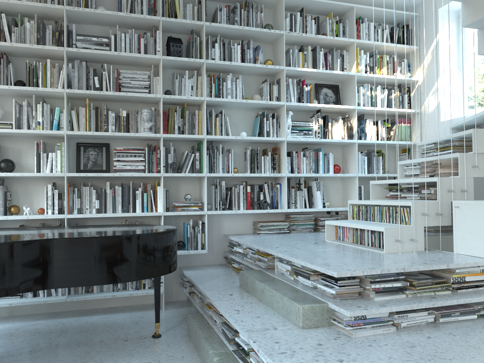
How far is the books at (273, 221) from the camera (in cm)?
445.9
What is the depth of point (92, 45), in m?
3.932
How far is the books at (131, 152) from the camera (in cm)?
403.1
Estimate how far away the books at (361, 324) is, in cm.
226.8
